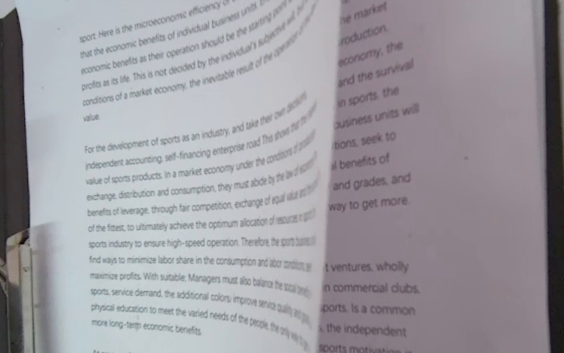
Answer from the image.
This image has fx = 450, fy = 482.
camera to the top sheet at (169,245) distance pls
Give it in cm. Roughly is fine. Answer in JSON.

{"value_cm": 18}

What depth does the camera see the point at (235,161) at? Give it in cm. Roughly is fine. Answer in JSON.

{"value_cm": 17}

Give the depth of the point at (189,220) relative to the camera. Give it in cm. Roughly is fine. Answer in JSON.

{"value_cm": 18}

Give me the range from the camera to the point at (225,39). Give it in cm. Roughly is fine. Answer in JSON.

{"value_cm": 17}

